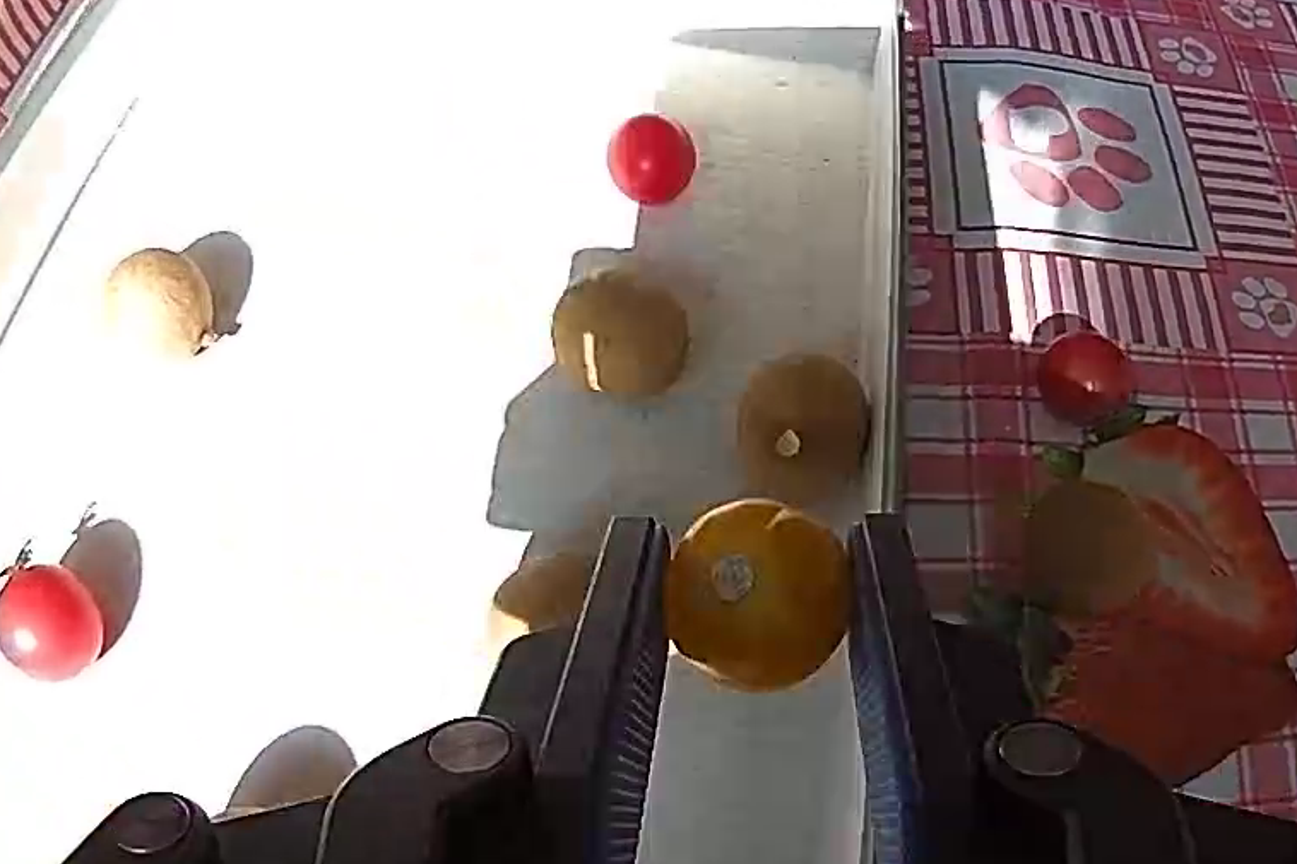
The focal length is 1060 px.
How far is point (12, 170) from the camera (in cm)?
20.6
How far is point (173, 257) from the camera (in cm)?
20.1
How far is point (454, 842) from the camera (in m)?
0.064
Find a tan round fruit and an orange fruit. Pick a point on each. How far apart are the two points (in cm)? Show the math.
Tan round fruit: at (620, 336), depth ≈ 20.1 cm
Orange fruit: at (762, 575), depth ≈ 10.8 cm
Offset in the image plane ≈ 3.3 cm
Depth offset = 20.1 - 10.8 = 9.3 cm
Distance = √(offset in the image plane² + depth offset²) = √(3.3² + 9.3²) = 9.9 cm
